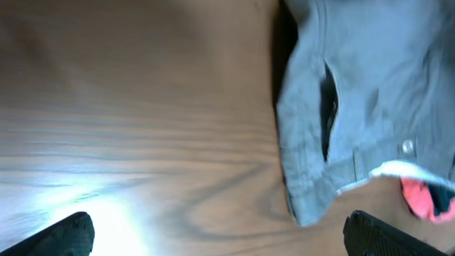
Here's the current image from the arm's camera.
Input: Which side of the fingers is the grey cloth at pixel (410, 89) on, and how far over? A rough figure will do.
Output: 11 inches right.
Input: Would the grey cloth at pixel (410, 89) remain out ahead of the end effector after it moves 7 inches forward?
Output: Yes.
